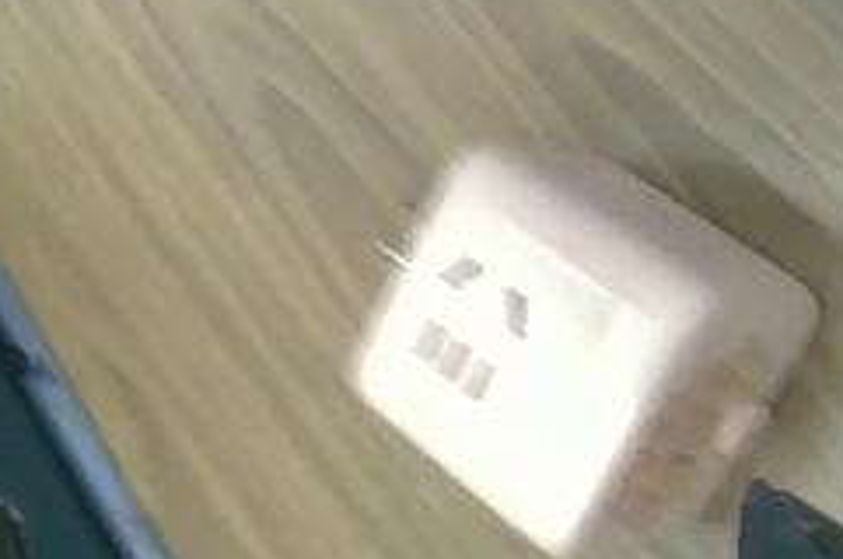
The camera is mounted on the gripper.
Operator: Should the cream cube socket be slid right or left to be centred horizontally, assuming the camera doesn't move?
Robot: left
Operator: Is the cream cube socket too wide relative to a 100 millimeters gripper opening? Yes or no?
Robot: no
